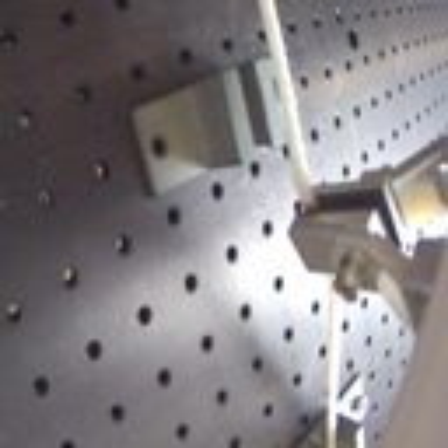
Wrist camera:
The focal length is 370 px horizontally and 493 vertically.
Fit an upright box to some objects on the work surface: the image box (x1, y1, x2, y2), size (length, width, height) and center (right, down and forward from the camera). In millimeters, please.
1. gray metal bracket: [133, 60, 284, 196], [55, 29, 30], [-6, -31, 153] mm

